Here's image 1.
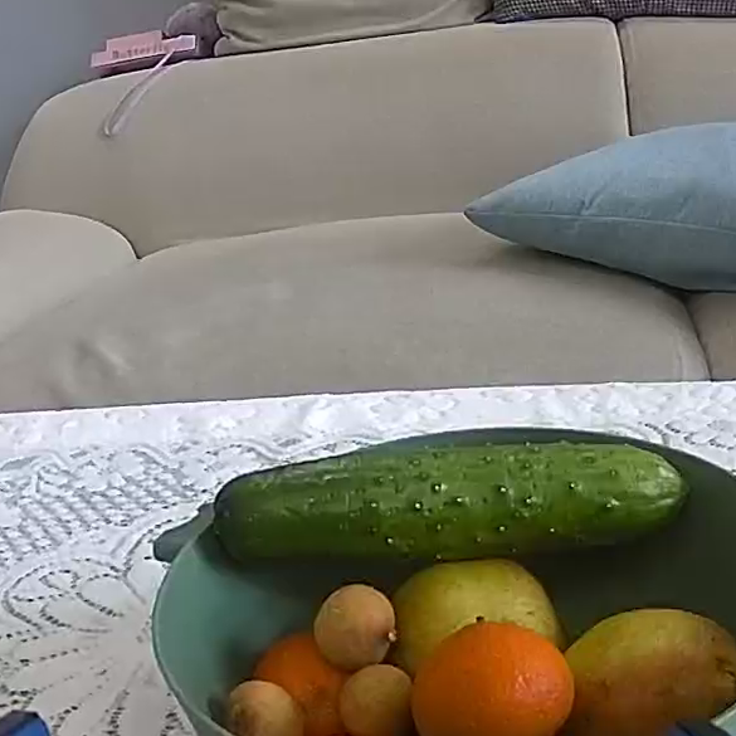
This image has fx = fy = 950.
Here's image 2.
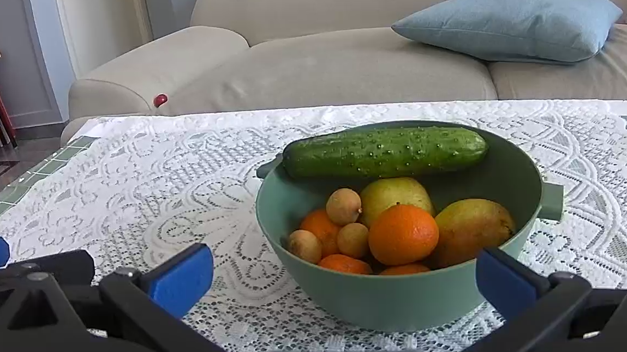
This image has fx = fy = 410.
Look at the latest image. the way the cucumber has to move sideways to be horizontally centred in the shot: left.
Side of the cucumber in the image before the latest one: right.
